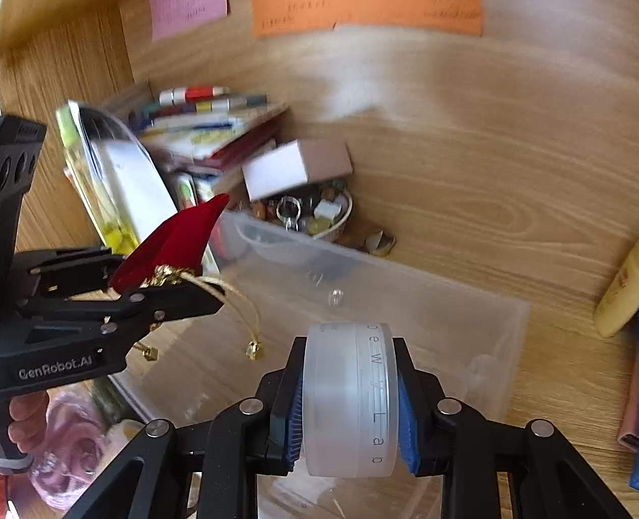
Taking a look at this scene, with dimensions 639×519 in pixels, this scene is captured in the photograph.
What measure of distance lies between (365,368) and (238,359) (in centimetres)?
17.1

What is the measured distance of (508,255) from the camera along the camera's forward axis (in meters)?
0.256

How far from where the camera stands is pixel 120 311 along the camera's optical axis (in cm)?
11.0

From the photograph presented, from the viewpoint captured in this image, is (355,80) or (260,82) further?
(260,82)

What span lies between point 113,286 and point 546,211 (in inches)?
12.44

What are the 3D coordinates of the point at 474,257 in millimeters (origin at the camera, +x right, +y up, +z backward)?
(150, 2, -278)

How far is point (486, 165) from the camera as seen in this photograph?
0.220 metres

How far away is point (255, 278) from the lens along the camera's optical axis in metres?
0.301

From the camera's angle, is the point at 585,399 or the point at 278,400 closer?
the point at 278,400

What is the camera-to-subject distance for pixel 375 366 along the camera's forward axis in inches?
3.71

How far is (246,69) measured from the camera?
10.92 inches

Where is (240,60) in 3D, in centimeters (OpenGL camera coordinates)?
(-8.8, 20.9, -27.2)

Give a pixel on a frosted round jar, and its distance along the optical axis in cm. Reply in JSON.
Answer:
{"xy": [348, 399], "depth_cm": 8.8}

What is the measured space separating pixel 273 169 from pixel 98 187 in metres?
0.232

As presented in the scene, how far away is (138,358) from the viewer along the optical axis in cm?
24.6

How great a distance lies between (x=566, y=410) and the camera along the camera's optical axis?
15.6 centimetres

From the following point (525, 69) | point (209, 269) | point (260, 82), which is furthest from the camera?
point (209, 269)

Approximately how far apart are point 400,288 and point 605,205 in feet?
0.633
